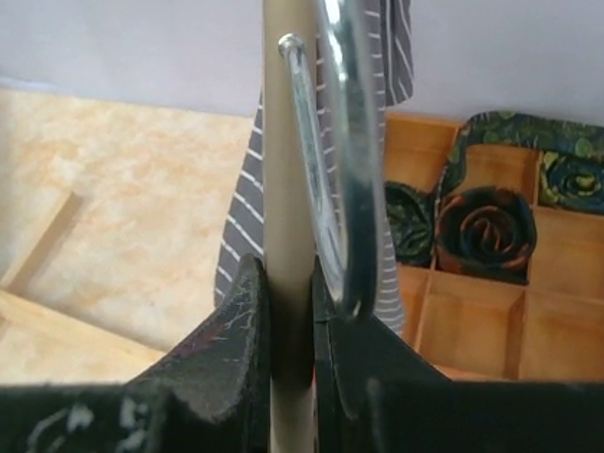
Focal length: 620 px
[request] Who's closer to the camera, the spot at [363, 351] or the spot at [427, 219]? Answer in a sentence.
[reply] The spot at [363, 351] is closer.
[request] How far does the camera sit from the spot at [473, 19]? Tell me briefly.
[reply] Approximately 533 mm.
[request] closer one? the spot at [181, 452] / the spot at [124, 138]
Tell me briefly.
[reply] The spot at [181, 452], I think.
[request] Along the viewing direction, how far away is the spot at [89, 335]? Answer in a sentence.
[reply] It's roughly 606 mm from the lens.
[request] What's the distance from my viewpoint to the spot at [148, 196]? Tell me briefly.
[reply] Somewhere near 688 mm.
